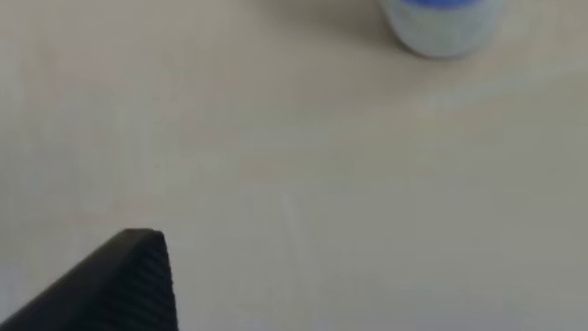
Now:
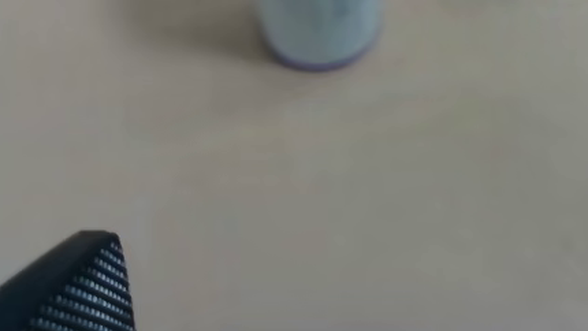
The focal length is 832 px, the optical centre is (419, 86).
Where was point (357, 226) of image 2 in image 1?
[475, 218]
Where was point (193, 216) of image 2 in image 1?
[334, 201]
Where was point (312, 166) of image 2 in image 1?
[435, 157]
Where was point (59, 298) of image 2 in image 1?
on the gripper
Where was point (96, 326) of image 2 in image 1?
on the gripper
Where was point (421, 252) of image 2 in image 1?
[531, 246]
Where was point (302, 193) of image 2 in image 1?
[427, 183]
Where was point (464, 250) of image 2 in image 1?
[568, 247]
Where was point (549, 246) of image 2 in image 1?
out of view
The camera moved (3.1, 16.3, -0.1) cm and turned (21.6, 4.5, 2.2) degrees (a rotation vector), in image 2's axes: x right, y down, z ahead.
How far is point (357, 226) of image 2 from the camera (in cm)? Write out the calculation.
Match in image 1: (475, 218)
Lens distortion: small
With the camera's turn undone = (475, 218) rotated by (-21.6, -4.5, -2.2) degrees = (425, 576)
Shift in y = 576 - 226 = 350 px
Pixels from centre = 576 - 86 = 490 px
Depth = (focal length × move down - pixels from centre × move ahead) / shift = (832 × 16.3 - 490 × (-0.1)) / 350 = (13561.6 - (-49)) / 350 = 13610.6 / 350 = 38.9 cm
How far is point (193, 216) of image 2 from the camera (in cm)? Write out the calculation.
Match in image 1: (334, 201)
Lens distortion: small
With the camera's turn undone = (334, 201) rotated by (-21.6, -4.5, -2.2) degrees = (262, 565)
Shift in y = 565 - 216 = 349 px
Pixels from centre = 565 - 86 = 479 px
Depth = (focal length × move down - pixels from centre × move ahead) / shift = (832 × 16.3 - 479 × (-0.1)) / 349 = (13561.6 - (-47.9)) / 349 = 13609.5 / 349 = 39.0 cm
